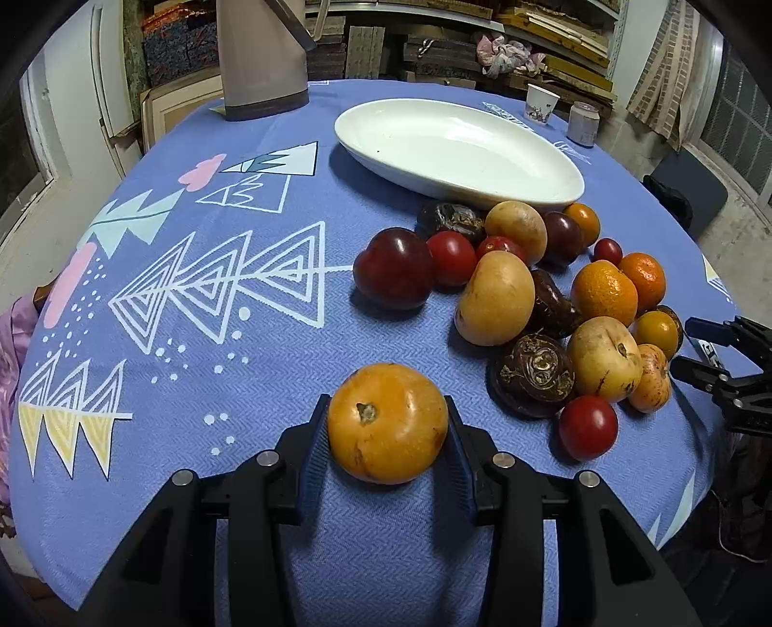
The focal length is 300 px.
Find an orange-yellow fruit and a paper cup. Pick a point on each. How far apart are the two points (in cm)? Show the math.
Orange-yellow fruit: at (387, 416), depth ≈ 9.1 cm
Paper cup: at (540, 103), depth ≈ 41.5 cm
Offset across the image ≈ 58.0 cm
Depth offset = 41.5 - 9.1 = 32.4 cm
Total distance = √(offset across the image² + depth offset²) = √(58.0² + 32.4²) = 66.4 cm
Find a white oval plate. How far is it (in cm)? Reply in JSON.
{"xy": [443, 151], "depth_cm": 26.9}
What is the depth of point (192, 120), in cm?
37.4
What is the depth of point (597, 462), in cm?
11.2
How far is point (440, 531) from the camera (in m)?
0.096
